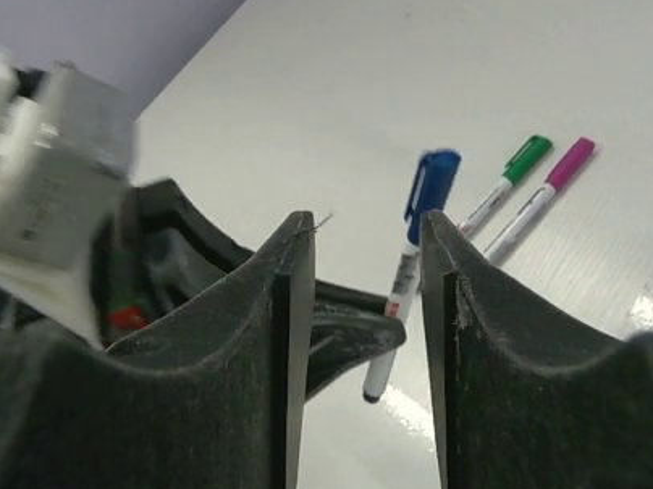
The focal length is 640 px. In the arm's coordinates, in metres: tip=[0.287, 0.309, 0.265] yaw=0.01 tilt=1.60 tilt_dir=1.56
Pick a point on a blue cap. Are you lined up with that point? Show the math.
Blue cap: pixel (437, 165)
Going straight down, the gripper lands at: (577, 478)
Offset right in the image ≈ 0.002 m
Offset up in the image ≈ 0.061 m
Image right, in the arm's axes = (cos(yaw), sin(yaw)) = (cos(0.01), sin(0.01)) = (1.000, 0.010)
Image up, in the arm's axes = (-sin(yaw), cos(yaw)) = (-0.010, 1.000)
Move = offset right * image right + offset up * image up = 0.002 * (1.000, 0.010) + 0.061 * (-0.010, 1.000) = (0.001, 0.061) m
New position = tip + move = (0.287, 0.309) + (0.001, 0.061) = (0.288, 0.370) m
Length of the move = sqrt(0.001^2 + 0.061^2) = 0.061 m
Lined up (within 0.02 m)? 0.061 >= 0.02, so no
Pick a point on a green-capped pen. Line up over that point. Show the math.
Green-capped pen: pixel (527, 157)
Going straight down, the gripper lands at: (577, 478)
Offset right in the image ≈ 0.012 m (measured in the arm's xy plane; from this camera angle, the point appears left of the landing spot)
Offset up in the image ≈ 0.200 m
Image right, in the arm's axes = (cos(yaw), sin(yaw)) = (cos(0.01), sin(0.01)) = (1.000, 0.010)
Image up, in the arm's axes = (-sin(yaw), cos(yaw)) = (-0.010, 1.000)
Move = offset right * image right + offset up * image up = 0.012 * (1.000, 0.010) + 0.200 * (-0.010, 1.000) = (0.010, 0.200) m
New position = tip + move = (0.287, 0.309) + (0.010, 0.200) = (0.297, 0.509) m
Length of the move = sqrt(0.010^2 + 0.200^2) = 0.200 m
Already lined up (within 0.02 m)? 0.200 >= 0.02, so no
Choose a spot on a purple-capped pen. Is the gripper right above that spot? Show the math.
Purple-capped pen: pixel (581, 152)
Going straight down, the gripper lands at: (577, 478)
Offset right in the image ≈ 0.046 m
Offset up in the image ≈ 0.193 m
Image right, in the arm's axes = (cos(yaw), sin(yaw)) = (cos(0.01), sin(0.01)) = (1.000, 0.010)
Image up, in the arm's axes = (-sin(yaw), cos(yaw)) = (-0.010, 1.000)
Move = offset right * image right + offset up * image up = 0.046 * (1.000, 0.010) + 0.193 * (-0.010, 1.000) = (0.044, 0.193) m
New position = tip + move = (0.287, 0.309) + (0.044, 0.193) = (0.331, 0.502) m
Length of the move = sqrt(0.044^2 + 0.193^2) = 0.198 m
Lined up (within 0.02 m)? 0.198 >= 0.02, so no
